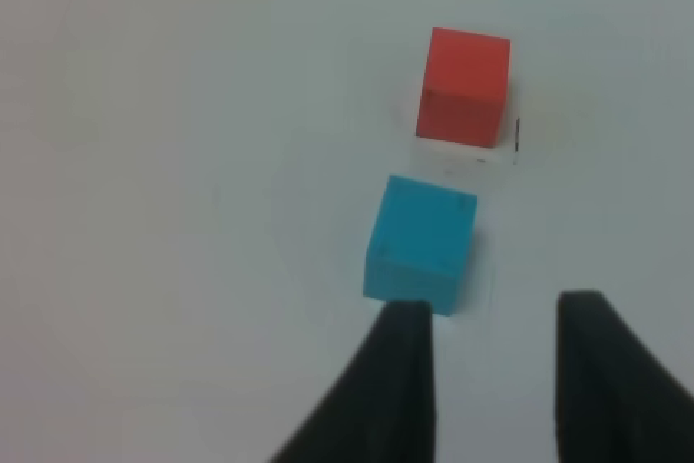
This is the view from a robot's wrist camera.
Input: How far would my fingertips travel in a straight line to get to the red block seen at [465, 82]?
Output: 11.5 inches.
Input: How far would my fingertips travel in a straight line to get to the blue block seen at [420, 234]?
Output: 9.5 inches.
